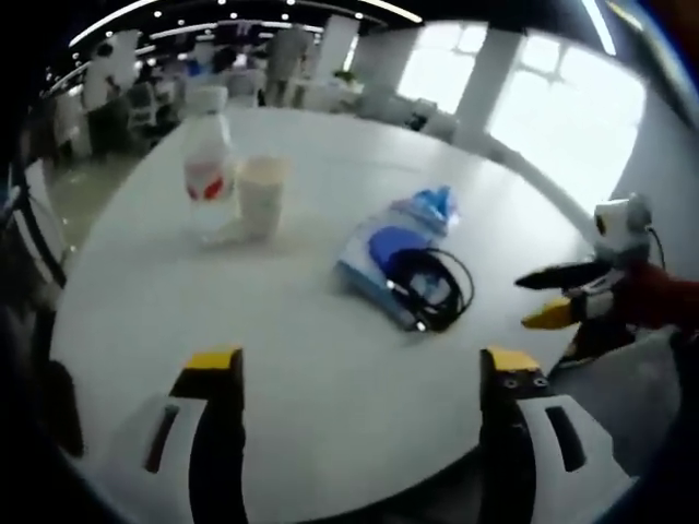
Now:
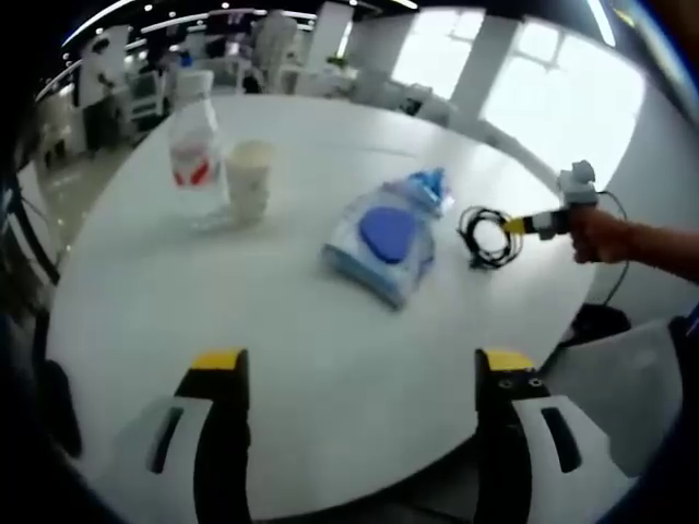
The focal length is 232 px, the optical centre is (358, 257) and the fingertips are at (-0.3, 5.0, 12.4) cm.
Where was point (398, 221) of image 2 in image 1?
[406, 240]
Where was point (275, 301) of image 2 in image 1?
[286, 316]
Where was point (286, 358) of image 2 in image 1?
[293, 370]
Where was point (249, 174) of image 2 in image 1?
[263, 191]
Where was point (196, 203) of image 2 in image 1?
[207, 217]
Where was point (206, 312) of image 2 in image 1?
[215, 324]
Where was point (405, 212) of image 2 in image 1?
[413, 231]
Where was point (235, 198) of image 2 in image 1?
[247, 213]
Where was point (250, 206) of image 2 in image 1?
[262, 222]
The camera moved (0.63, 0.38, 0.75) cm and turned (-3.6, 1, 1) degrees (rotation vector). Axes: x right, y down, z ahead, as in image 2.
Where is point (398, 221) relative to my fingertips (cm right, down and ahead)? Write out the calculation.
In image 1: (406, 240)
Lens distortion: small
Corrected for the turn = (406, 240) rotated by (3.6, -1, -1) degrees = (402, 225)
Shift in x = 402 - 398 = 4 px, too small to triangulate
Depth by eye ≈ 31.5 cm
Right of the camera = (x - centre x) * depth / focal length = (398 - 358) * 31.5 / 232 = 5.4 cm
Down from the camera = (y - centre y) * depth / focal length = (221 - 257) * 31.5 / 232 = -4.9 cm
From the fingertips = (right, down, depth) - fingertips = (5.4, -4.9, 31.5) - (-0.3, 5.0, 12.4) = (5.7, -9.9, 19.1) cm
Between the fingers? no
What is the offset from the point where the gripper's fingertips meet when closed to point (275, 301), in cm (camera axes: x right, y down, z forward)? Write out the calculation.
In image 1: (286, 316)
Lens distortion: small
Corrected for the turn = (286, 316) rotated by (3.6, -1, -1) degrees = (283, 302)
Shift in x = 283 - 275 = 8 px, too small to triangulate
Depth by eye ≈ 19.9 cm
Right of the camera ≈ -7.6 cm
Down from the camera ≈ 4.0 cm
From the fingertips = (right, down, depth) - fingertips = (-7.6, 4.0, 19.9) - (-0.3, 5.0, 12.4) = (-7.3, -1.0, 7.5) cm
Between the fingers? no
